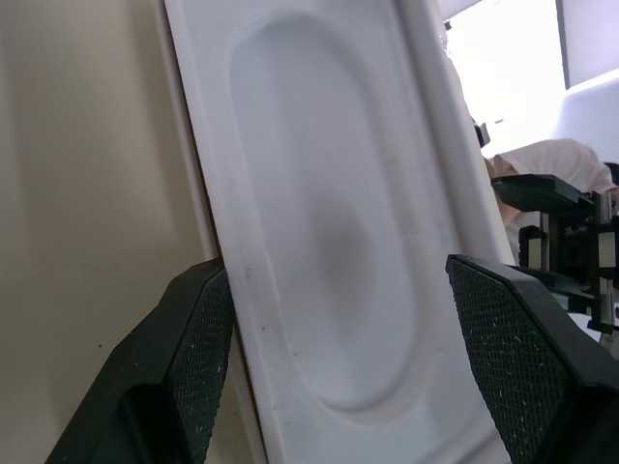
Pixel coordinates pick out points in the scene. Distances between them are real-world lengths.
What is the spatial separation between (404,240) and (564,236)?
13.9cm

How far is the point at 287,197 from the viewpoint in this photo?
0.393 ft

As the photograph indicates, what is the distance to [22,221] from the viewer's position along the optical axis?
10.3 cm

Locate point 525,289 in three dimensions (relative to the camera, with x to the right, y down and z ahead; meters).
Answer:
(0.041, 0.011, 0.072)

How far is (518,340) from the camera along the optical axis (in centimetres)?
6.9

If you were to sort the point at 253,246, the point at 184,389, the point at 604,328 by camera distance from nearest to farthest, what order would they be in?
the point at 184,389 < the point at 253,246 < the point at 604,328

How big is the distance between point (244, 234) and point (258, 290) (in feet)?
0.05

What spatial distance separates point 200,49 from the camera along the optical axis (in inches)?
3.99

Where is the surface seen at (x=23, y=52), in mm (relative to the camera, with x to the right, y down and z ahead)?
(-85, -54, 112)

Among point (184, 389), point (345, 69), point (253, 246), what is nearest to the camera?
point (184, 389)

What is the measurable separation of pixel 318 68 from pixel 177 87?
5.4cm

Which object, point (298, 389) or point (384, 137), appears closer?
point (298, 389)

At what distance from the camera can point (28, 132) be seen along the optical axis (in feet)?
0.36

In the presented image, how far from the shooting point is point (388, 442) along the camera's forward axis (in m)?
0.11

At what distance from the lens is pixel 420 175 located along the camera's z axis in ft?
0.47

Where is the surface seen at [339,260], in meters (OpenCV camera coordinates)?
(0.010, 0.009, 0.126)

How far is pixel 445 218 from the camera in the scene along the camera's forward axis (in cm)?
14.6

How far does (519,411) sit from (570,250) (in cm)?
18.4

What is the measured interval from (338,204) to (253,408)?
0.07 m

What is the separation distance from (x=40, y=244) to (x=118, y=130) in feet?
0.14

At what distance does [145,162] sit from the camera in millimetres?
120

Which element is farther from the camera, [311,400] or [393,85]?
[393,85]
